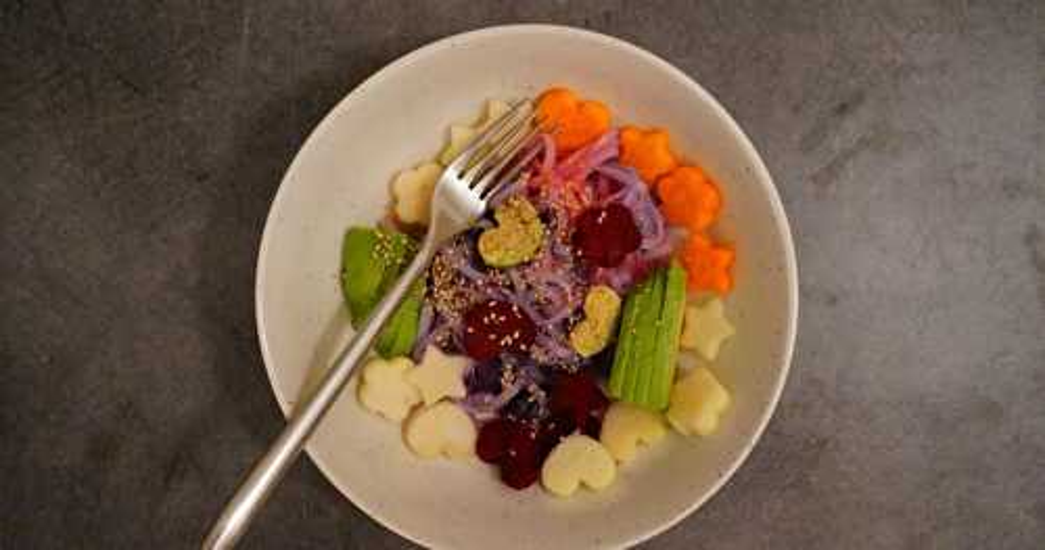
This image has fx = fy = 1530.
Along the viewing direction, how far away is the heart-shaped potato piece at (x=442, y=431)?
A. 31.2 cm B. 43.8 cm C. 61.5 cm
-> C
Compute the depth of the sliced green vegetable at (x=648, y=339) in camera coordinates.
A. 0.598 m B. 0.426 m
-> A
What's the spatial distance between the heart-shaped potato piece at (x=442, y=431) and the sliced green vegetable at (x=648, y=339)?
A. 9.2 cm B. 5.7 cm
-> A
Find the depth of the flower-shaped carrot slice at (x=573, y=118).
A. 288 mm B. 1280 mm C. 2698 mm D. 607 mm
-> D
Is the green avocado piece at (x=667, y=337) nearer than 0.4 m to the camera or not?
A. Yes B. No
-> B
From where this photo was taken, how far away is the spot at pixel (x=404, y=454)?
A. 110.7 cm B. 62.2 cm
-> B
